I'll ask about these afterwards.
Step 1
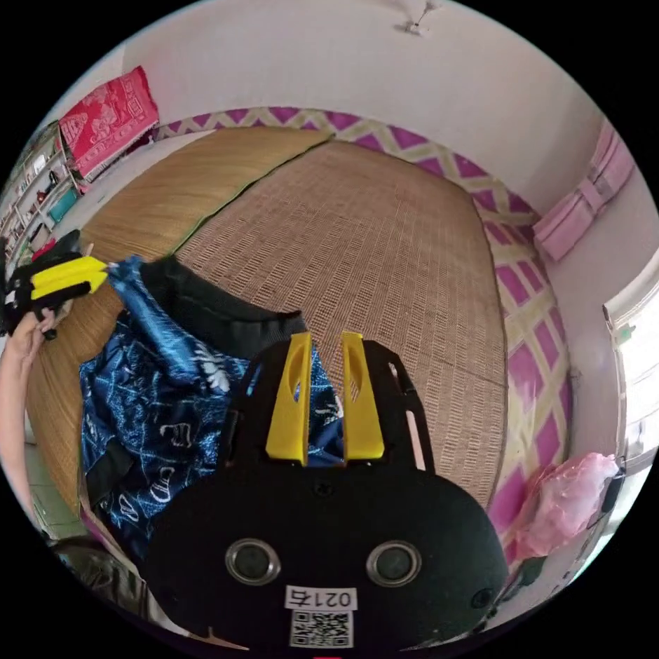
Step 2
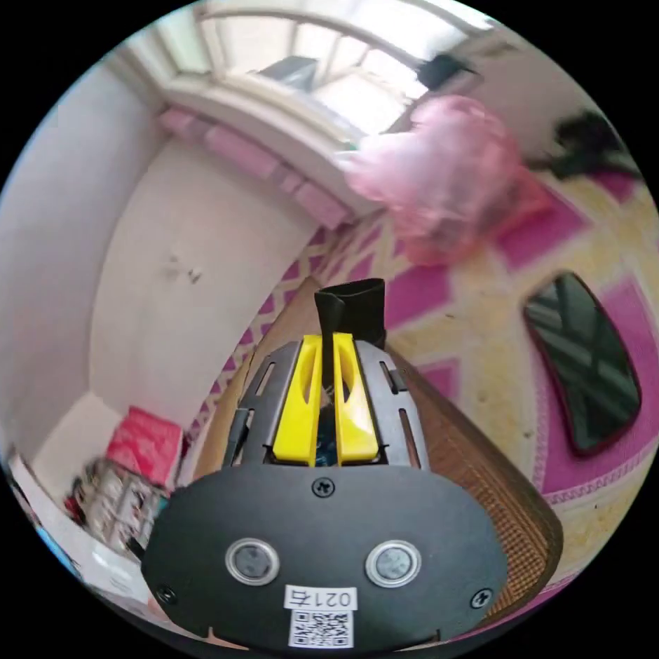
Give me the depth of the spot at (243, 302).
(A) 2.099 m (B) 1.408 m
(A)
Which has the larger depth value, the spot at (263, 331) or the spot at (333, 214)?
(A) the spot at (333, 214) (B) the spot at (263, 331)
(B)
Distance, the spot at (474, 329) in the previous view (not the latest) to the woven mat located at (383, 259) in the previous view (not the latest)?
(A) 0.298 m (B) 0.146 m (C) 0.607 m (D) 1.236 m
(A)
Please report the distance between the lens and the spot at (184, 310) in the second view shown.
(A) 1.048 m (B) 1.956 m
(B)
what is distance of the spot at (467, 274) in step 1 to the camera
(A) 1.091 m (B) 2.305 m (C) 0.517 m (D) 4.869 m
(C)
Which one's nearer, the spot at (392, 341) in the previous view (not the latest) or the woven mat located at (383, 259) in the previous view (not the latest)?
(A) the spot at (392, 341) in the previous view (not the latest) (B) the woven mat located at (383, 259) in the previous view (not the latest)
(A)
